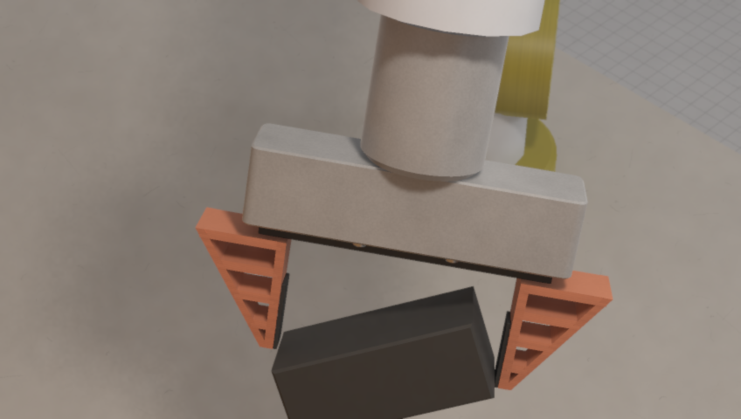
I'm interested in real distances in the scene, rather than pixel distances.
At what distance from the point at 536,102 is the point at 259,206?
1.507ft

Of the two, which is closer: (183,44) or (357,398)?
(357,398)

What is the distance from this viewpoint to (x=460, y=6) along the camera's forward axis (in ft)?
1.510

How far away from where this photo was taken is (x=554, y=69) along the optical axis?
1.142 metres

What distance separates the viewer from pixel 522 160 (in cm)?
101.2

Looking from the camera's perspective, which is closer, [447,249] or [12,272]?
[447,249]

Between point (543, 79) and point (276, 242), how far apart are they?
44.3cm

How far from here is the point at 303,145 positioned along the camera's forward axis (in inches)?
20.09

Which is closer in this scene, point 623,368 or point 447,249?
point 447,249

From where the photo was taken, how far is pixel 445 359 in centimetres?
51.9

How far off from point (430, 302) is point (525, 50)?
1.341 feet

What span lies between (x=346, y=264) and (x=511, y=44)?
0.636 feet

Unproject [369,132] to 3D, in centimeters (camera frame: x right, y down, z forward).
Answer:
(0.0, -2.7, 49.9)

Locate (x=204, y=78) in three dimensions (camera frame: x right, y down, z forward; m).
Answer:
(-0.133, -0.105, 1.136)

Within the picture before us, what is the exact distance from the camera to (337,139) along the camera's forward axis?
20.58 inches

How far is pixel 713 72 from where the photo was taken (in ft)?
8.266

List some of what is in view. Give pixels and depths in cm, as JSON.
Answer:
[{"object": "block", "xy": [388, 361], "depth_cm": 52.2}]

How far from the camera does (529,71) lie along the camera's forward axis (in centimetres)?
92.2
